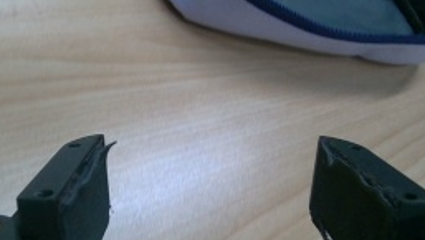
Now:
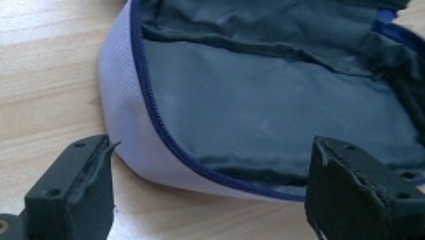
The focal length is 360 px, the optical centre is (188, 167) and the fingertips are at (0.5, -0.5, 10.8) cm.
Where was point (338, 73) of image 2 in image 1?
out of view
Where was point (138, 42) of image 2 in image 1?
out of view
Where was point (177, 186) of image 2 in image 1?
[218, 26]
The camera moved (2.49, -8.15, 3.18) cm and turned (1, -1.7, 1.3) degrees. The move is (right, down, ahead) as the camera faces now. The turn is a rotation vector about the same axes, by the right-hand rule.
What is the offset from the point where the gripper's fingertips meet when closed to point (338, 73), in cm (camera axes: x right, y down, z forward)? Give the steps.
In image 1: out of view, so can't triangulate
Depth ≈ 24.9 cm
Right of the camera = (x - centre x) * depth / focal length = (338 - 188) * 24.9 / 360 = 10.4 cm
Down from the camera = (y - centre y) * depth / focal length = (73 - 167) * 24.9 / 360 = -6.5 cm
Offset = (right, down, depth) - fingertips = (10.4, -6.5, 24.9) - (0.5, -0.5, 10.8) = (9.9, -6.0, 14.1) cm
Would the fingertips close on that exact spot? no
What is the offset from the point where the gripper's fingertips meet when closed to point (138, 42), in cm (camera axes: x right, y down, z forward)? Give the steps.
In image 1: out of view, so can't triangulate
Depth ≈ 15.0 cm
Right of the camera = (x - centre x) * depth / focal length = (138 - 188) * 15.0 / 360 = -2.1 cm
Down from the camera = (y - centre y) * depth / focal length = (42 - 167) * 15.0 / 360 = -5.2 cm
Offset = (right, down, depth) - fingertips = (-2.1, -5.2, 15.0) - (0.5, -0.5, 10.8) = (-2.6, -4.7, 4.2) cm
Would the fingertips close on that exact spot? no
